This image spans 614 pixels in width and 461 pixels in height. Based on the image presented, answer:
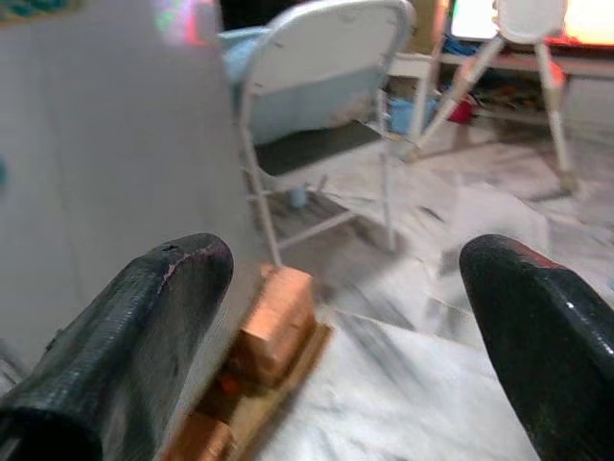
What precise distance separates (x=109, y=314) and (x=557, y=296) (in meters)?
0.075

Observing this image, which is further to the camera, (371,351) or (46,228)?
(371,351)

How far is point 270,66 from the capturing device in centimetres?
74.4

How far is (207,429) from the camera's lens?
746mm

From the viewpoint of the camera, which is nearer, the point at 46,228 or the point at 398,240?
the point at 46,228

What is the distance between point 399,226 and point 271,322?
0.670m

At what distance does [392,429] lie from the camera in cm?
79.9

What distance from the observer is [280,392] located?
809mm

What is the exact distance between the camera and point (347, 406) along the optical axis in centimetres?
83.8

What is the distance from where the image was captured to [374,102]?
1.018m

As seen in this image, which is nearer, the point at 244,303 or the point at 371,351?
the point at 244,303

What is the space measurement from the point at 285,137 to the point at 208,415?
2.170 feet

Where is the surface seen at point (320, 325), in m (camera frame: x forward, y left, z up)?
(0.963, -0.033, -0.242)

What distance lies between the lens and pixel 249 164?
0.870 m

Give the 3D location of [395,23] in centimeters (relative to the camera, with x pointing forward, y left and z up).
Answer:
(84.4, -19.3, 44.6)

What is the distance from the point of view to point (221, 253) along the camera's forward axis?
0.094 meters

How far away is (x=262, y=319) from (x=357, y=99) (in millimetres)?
592

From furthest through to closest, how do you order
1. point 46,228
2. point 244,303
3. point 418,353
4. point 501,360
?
point 418,353, point 244,303, point 46,228, point 501,360

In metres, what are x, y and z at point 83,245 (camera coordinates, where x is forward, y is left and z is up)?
(0.396, 0.230, -0.018)

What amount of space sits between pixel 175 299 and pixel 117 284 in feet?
0.034

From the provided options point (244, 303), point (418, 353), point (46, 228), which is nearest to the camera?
point (46, 228)

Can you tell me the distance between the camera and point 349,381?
0.881 metres
